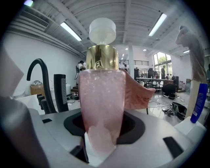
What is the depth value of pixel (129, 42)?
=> 220.2 cm
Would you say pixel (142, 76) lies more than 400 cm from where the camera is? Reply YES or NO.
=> NO
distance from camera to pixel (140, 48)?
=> 224.9 cm
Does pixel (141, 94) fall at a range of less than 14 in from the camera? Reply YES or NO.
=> NO
